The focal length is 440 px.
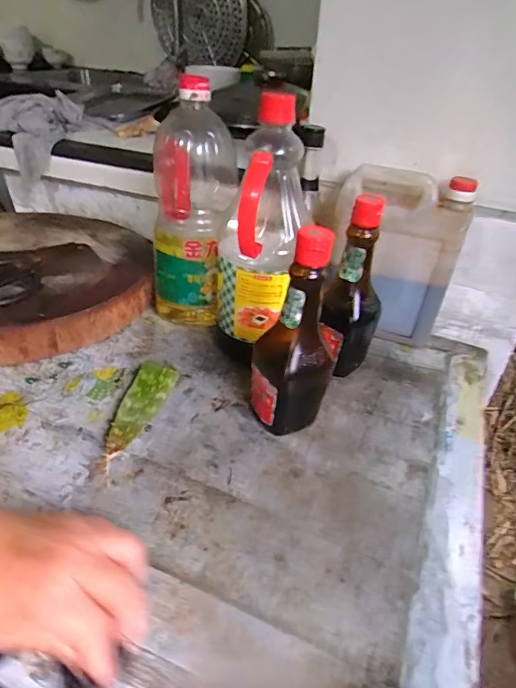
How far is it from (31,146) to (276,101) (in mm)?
520

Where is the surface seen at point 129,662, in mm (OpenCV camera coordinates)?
(-84, 208, 287)

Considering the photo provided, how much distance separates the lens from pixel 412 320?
1.940ft

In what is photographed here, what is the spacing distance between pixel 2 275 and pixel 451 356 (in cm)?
60.2

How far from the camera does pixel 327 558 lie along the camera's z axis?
349 mm

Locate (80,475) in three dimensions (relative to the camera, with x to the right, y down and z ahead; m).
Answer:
(-0.158, 0.117, 0.392)

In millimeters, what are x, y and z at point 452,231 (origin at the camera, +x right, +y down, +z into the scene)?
(225, -130, 508)

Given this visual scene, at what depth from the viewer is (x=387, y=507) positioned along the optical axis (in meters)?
0.395

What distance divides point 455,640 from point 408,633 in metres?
0.038

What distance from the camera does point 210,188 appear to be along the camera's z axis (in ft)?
2.114

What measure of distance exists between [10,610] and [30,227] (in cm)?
62.8

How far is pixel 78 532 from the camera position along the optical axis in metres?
0.290

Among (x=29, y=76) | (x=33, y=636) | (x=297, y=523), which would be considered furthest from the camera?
(x=29, y=76)

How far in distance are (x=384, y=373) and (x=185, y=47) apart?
141.7cm

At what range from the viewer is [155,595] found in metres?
0.315

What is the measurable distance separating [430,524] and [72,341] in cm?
43.0

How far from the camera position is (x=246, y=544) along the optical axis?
0.352 meters

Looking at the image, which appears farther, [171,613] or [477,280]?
[477,280]

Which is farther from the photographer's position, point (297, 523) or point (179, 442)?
point (179, 442)

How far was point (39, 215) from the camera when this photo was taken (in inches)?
30.06

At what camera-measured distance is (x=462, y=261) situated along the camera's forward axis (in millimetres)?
596

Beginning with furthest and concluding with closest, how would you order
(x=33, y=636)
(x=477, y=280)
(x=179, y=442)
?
1. (x=477, y=280)
2. (x=179, y=442)
3. (x=33, y=636)

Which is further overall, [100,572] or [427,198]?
[427,198]
